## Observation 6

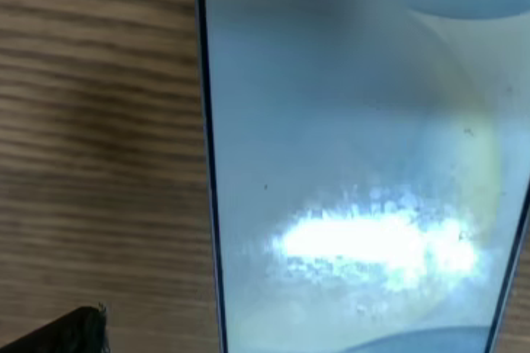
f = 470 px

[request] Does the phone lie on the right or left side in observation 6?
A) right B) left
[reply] A)
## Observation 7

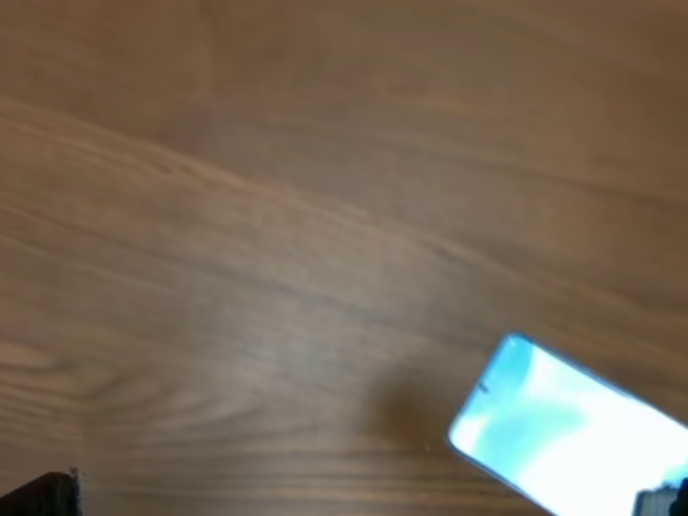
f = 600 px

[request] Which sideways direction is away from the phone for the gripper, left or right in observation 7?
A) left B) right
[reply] A)
